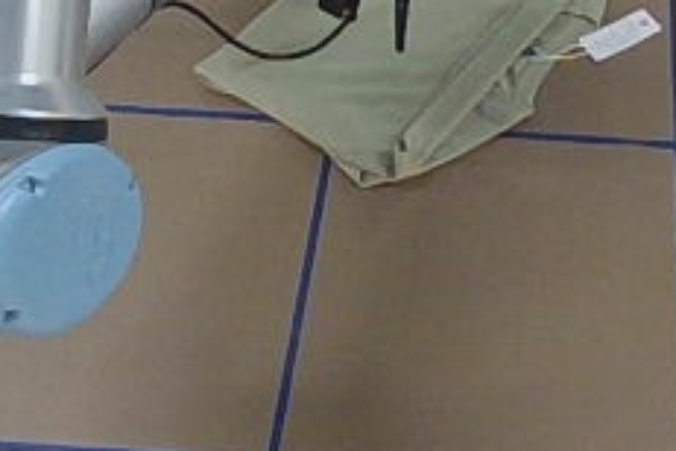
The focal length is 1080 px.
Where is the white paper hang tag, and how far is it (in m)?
(621, 33), 1.329 m
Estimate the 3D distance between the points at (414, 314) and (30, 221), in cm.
56.6
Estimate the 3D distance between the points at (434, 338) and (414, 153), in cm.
21.4
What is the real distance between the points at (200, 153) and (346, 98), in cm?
17.7
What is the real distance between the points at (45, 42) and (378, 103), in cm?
65.3
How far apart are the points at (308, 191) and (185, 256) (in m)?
0.148
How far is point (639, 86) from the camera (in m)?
1.286
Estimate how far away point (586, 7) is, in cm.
134.8
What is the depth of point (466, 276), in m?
1.134
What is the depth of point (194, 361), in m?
1.080
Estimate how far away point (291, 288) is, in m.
1.126
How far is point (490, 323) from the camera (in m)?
1.101
